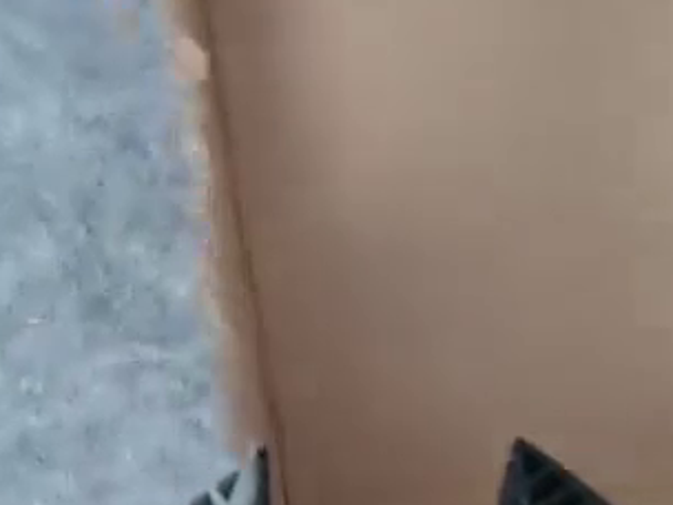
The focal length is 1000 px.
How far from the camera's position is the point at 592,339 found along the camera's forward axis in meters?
0.187

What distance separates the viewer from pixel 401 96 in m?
0.192

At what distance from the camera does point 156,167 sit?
18.0cm

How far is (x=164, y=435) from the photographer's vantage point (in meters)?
0.174

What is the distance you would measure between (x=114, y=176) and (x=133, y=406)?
0.133 feet

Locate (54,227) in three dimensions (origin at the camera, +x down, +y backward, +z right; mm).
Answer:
(-4, -179, -49)

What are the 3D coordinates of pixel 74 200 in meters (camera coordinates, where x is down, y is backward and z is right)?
(-0.009, -0.179, -0.046)

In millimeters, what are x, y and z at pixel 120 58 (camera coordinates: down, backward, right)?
(-33, -182, -37)

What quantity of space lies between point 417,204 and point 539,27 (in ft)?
0.132

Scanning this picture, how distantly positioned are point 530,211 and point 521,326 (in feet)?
0.072

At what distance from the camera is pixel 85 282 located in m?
0.178

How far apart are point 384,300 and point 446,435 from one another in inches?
1.10

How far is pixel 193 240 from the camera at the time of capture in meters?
0.178

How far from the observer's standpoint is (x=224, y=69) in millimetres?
191

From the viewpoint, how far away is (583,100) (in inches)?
7.54

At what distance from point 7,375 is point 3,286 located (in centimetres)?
1.5

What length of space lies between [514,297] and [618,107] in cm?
4.1

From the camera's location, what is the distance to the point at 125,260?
178mm
